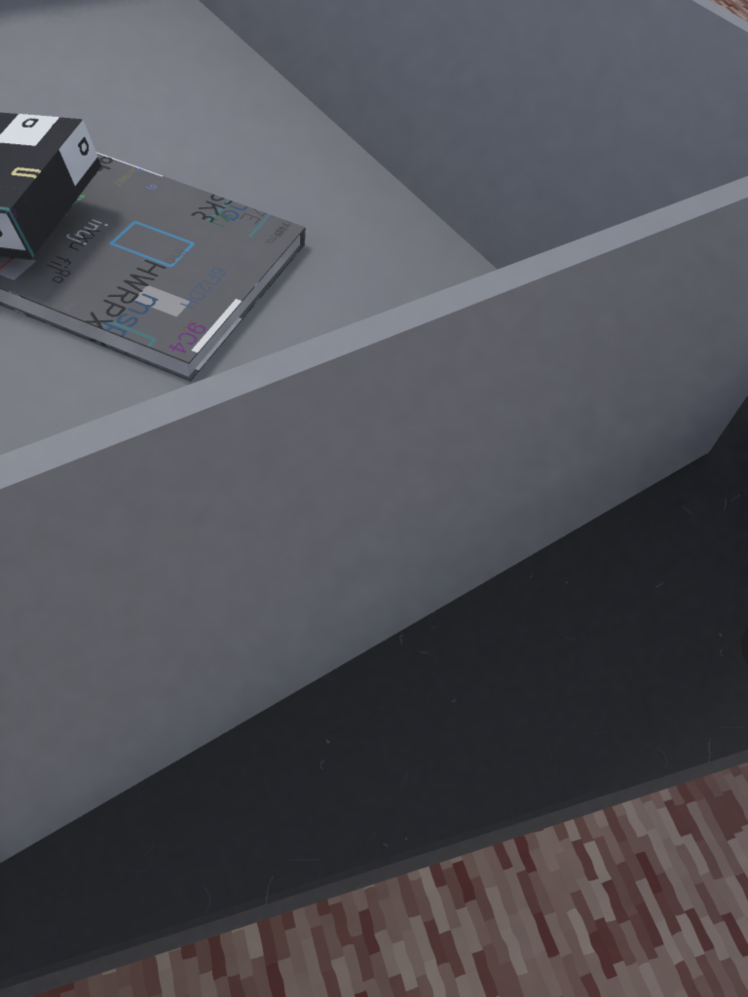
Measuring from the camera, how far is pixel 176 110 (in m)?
0.539

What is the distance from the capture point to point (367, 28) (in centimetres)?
48.4

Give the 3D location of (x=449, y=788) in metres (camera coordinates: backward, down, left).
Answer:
(-0.294, 0.104, -0.027)

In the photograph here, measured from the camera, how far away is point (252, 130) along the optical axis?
0.535 metres

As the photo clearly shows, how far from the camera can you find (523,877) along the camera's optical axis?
1111 mm

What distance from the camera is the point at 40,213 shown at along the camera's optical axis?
39.2 centimetres

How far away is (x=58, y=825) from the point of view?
26.9 cm

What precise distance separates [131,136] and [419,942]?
98.1cm

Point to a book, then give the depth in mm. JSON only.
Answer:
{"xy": [151, 268], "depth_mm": 422}

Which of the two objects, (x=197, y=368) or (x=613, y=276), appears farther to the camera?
(x=197, y=368)

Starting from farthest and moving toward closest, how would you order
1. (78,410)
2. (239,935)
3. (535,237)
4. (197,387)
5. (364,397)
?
(239,935) > (535,237) > (78,410) > (364,397) > (197,387)

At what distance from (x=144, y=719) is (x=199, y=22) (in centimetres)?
56.5

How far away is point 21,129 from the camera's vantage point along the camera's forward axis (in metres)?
0.408

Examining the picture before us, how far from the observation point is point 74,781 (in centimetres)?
25.1

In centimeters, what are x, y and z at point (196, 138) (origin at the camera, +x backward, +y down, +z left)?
(-52.1, -22.9, 11.3)

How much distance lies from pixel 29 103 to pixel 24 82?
27 millimetres

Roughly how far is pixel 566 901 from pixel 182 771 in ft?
3.221

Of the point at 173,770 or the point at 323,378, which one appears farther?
the point at 173,770
